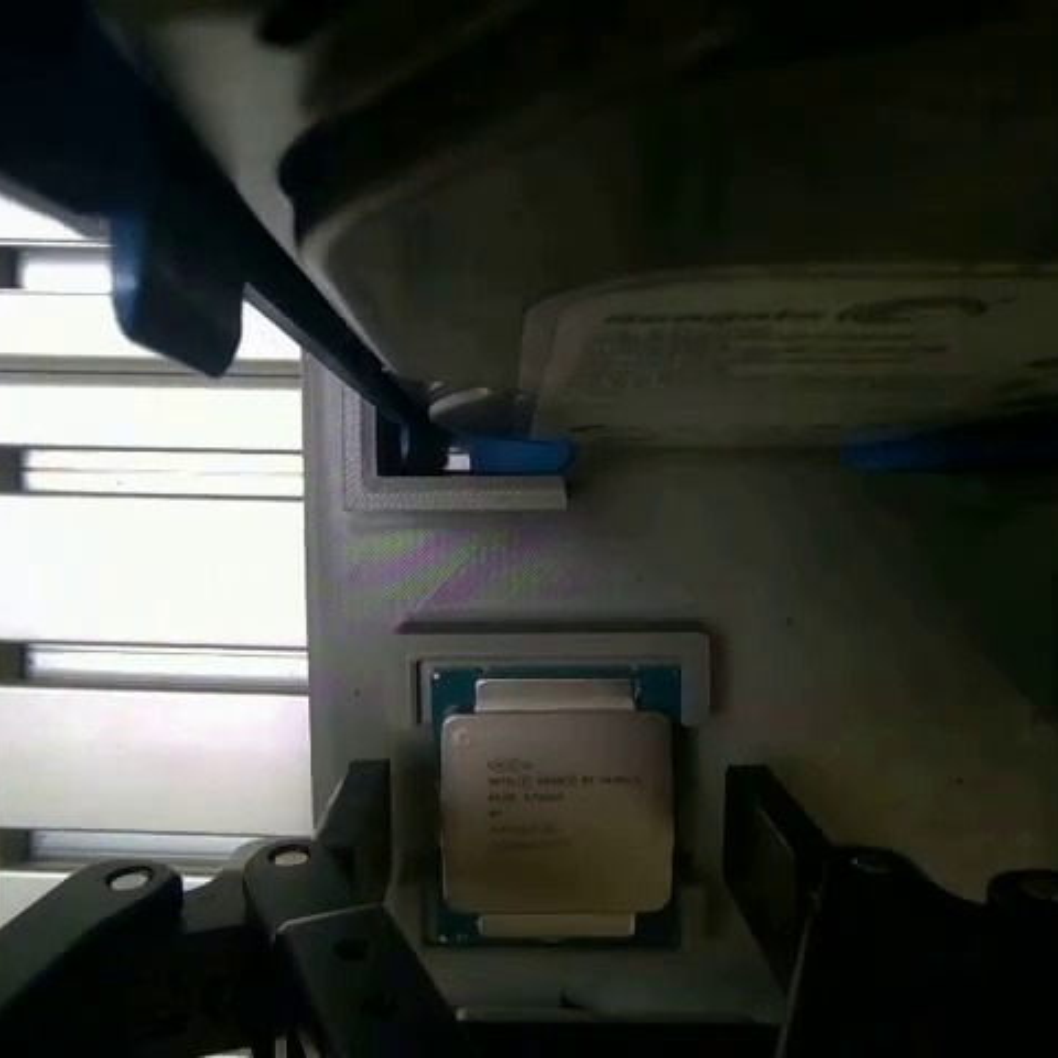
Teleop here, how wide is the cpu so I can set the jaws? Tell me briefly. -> Around 43 millimetres, I'd say.
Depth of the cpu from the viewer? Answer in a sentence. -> The cpu sits about 156 millimetres away.
